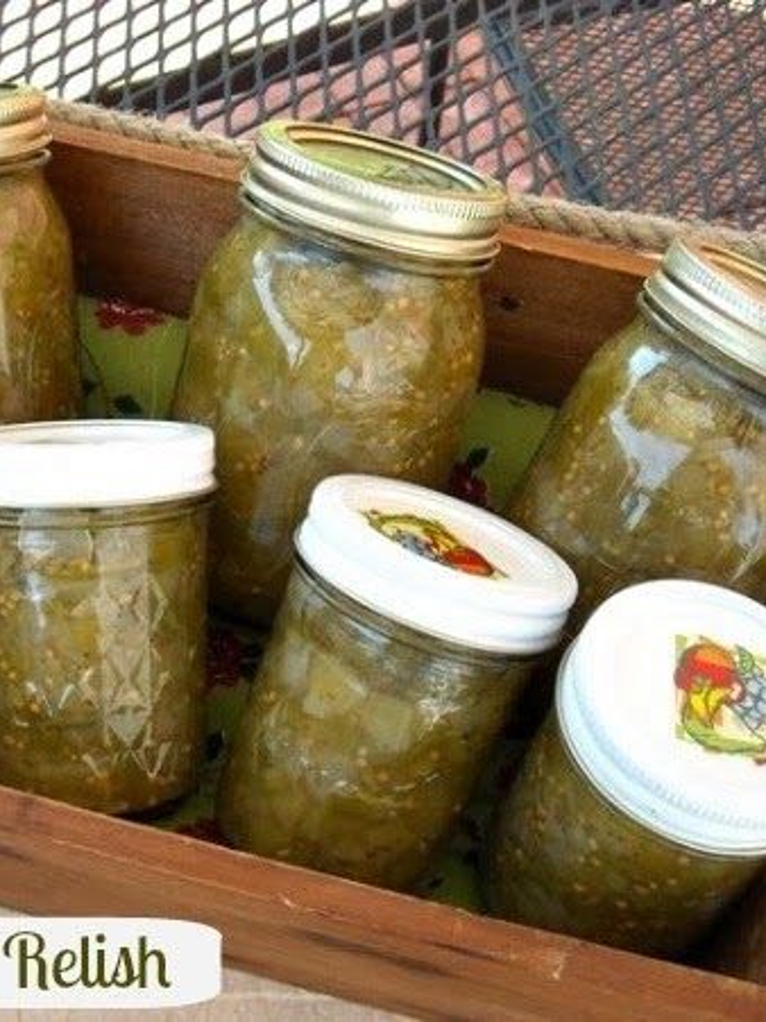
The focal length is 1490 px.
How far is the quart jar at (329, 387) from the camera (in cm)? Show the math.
Edges: (383, 137), (263, 621)
Physical size ≈ 20.0 cm
Apparent size = √((383 − 263)² + (621 − 137)²) = 499 px
Distance = focal length × physical size / apparent size = 1490 × 20.0 / 499 = 59.7 cm
